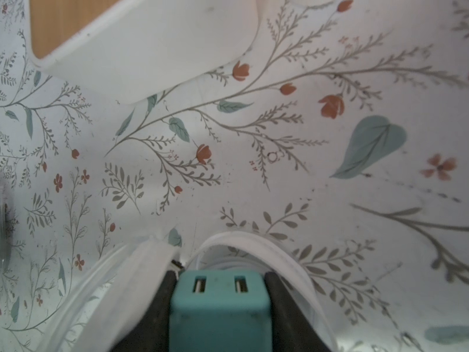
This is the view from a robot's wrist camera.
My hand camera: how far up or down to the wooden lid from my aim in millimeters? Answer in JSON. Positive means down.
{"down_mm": -110}

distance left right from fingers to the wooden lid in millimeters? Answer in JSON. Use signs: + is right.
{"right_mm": -86}

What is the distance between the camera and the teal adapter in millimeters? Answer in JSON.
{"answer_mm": 70}

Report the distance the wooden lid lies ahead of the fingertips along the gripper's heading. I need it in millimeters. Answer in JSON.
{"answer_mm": 62}

